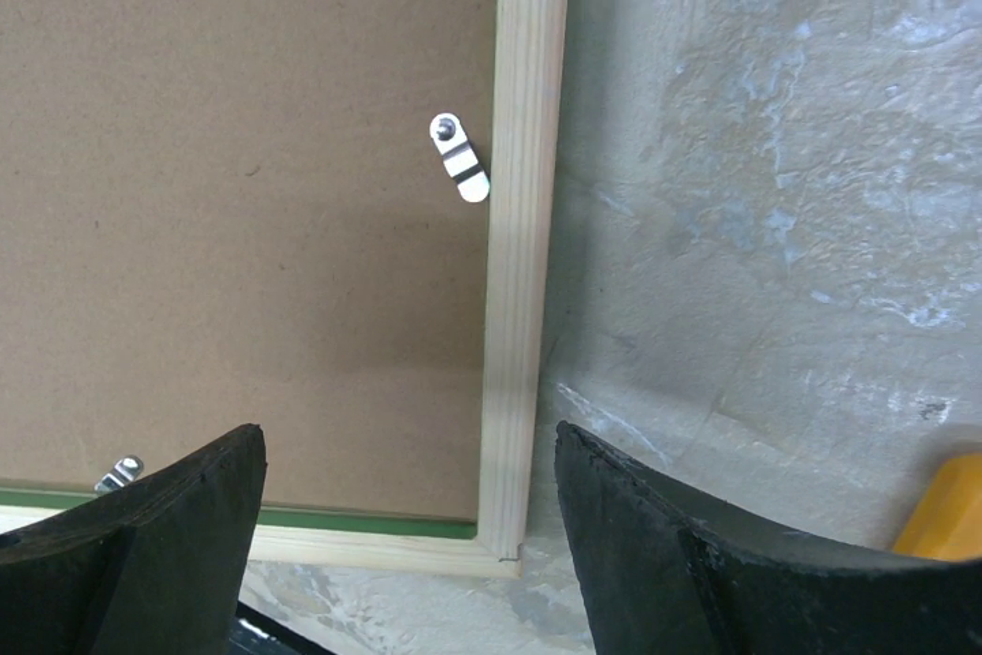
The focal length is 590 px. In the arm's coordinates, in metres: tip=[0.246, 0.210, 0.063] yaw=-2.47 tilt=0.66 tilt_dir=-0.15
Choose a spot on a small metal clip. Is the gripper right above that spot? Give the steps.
Small metal clip: pixel (449, 137)
Going straight down, the gripper lands at: (464, 386)
Offset right in the image ≈ -0.006 m
Offset up in the image ≈ 0.071 m
Image right, in the arm's axes = (cos(yaw), sin(yaw)) = (cos(-2.47), sin(-2.47)) = (-0.783, -0.622)
Image up, in the arm's axes = (-sin(yaw), cos(yaw)) = (0.622, -0.783)
Move = offset right · image right + offset up · image up = -0.006 · (-0.783, -0.622) + 0.071 · (0.622, -0.783) = (0.049, -0.052) m
Target = tip + move = (0.246, 0.210) + (0.049, -0.052) = (0.295, 0.158) m
Distance to move = √(0.049² + (-0.052)²) = 0.071 m
Lined up (within 0.02 m)? 0.071 ≥ 0.02, so no
